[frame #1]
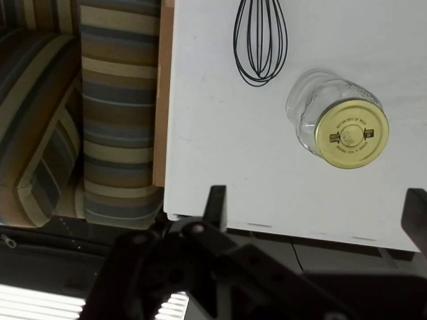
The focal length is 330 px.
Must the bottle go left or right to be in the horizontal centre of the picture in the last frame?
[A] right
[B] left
B
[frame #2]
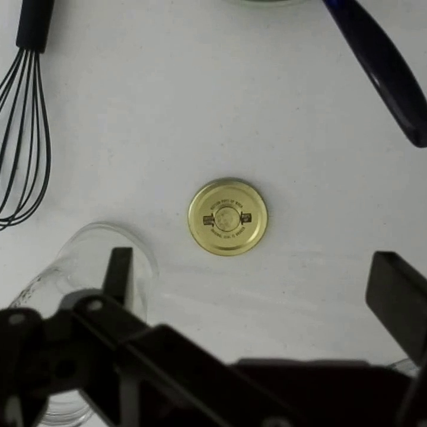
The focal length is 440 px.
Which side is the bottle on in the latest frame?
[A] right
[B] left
B
